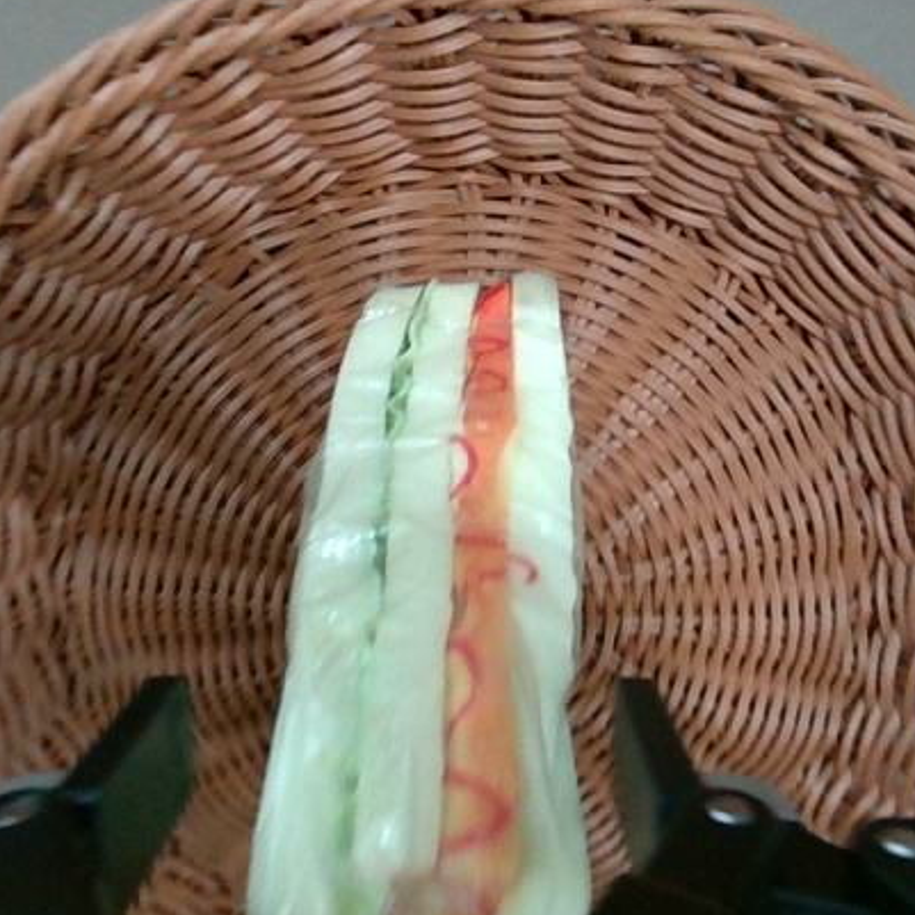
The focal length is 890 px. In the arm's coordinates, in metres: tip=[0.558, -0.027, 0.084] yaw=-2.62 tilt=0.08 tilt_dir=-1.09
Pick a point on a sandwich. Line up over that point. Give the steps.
Sandwich: at (434, 617)
Spot straight below the gripper: (408, 705)
Gap right in the image ~ 0.006 m
Gap up in the image ~ 0.021 m
Image right, in the arm's axes = (cos(yaw), sin(yaw)) = (cos(-2.62), sin(-2.62)) = (-0.867, -0.498)
Image up, in the arm's axes = (-sin(yaw), cos(yaw)) = (0.498, -0.867)
Move = gap right * image right + gap up * image up = 0.006 * (-0.867, -0.498) + 0.021 * (0.498, -0.867) = (0.005, -0.021) m
New position = tip + move = (0.558, -0.027) + (0.005, -0.021) = (0.563, -0.048) m
Length of the move = sqrt(0.005**2 + (-0.021)**2) = 0.022 m
Lined up before the move (within 0.02 m)? 0.022 >= 0.02, so no
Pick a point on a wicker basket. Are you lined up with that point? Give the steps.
Wicker basket: at (37, 436)
Spot straight below the gripper: (408, 705)
Gap right in the image ~ -0.098 m
Gap up in the image ~ 0.045 m
Image right, in the arm's axes = (cos(yaw), sin(yaw)) = (cos(-2.62), sin(-2.62)) = (-0.867, -0.498)
Image up, in the arm's axes = (-sin(yaw), cos(yaw)) = (0.498, -0.867)
Move = gap right * image right + gap up * image up = -0.098 * (-0.867, -0.498) + 0.045 * (0.498, -0.867) = (0.107, 0.010) m
New position = tip + move = (0.558, -0.027) + (0.107, 0.010) = (0.665, -0.017) m
Length of the move = sqrt(0.107**2 + 0.010**2) = 0.107 m
Lined up (within 0.02 m)? 0.107 >= 0.02, so no
